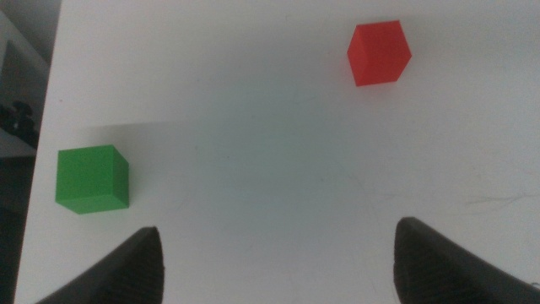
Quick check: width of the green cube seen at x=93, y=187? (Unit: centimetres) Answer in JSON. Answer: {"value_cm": 6.5}
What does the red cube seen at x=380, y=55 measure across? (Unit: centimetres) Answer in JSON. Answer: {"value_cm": 7.2}
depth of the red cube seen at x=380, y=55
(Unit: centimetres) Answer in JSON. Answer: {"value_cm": 41.4}
